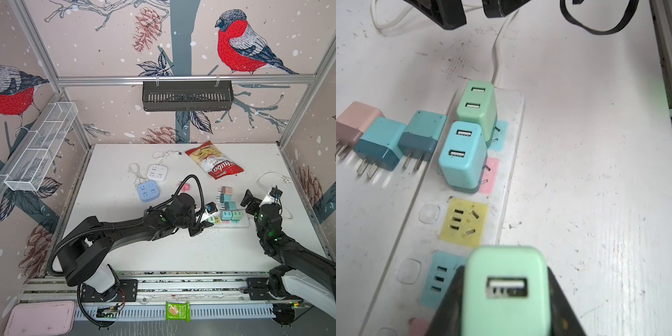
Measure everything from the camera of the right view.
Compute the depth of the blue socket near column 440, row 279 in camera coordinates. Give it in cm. That's 17 cm.
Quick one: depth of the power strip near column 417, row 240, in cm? 19 cm from the camera.
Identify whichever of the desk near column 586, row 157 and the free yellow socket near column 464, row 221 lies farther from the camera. The desk is further away.
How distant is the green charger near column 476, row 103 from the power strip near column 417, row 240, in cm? approx 11 cm
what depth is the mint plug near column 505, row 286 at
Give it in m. About 0.07 m.
